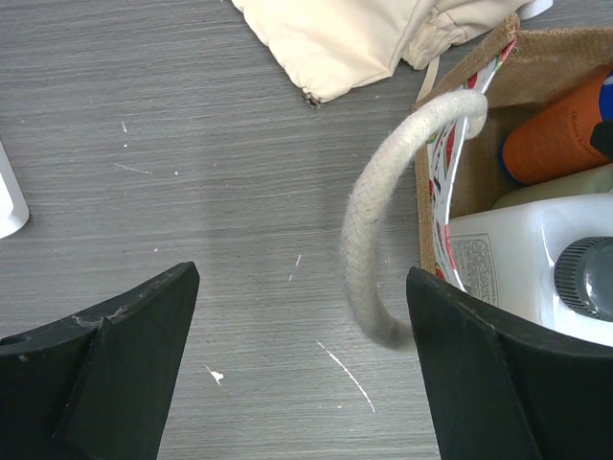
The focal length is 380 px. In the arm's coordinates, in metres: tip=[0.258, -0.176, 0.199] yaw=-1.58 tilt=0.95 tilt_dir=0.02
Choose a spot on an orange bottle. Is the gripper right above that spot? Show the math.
Orange bottle: pixel (557, 140)
Spot straight below the gripper: (311, 265)
Error right in the picture ≈ 0.162 m
Error up in the picture ≈ 0.085 m
Picture right, in the arm's axes = (cos(yaw), sin(yaw)) = (cos(-1.58), sin(-1.58)) = (-0.009, -1.000)
Picture up, in the arm's axes = (-sin(yaw), cos(yaw)) = (1.000, -0.009)
Move = error right × picture right + error up × picture up = 0.162 × (-0.009, -1.000) + 0.085 × (1.000, -0.009) = (0.084, -0.163) m
Goal = tip + move = (0.258, -0.176) + (0.084, -0.163) = (0.342, -0.339) m
Distance to move = √(0.084² + (-0.163)²) = 0.183 m
Lined up (within 0.02 m)? 0.183 ≥ 0.02, so no
